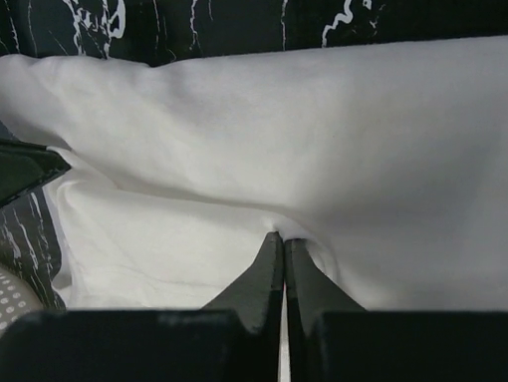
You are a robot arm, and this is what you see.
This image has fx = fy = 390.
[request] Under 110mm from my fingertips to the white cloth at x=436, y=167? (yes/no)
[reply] Yes
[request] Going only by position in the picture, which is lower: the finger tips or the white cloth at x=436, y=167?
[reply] The finger tips
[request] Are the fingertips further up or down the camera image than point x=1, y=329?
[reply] Up
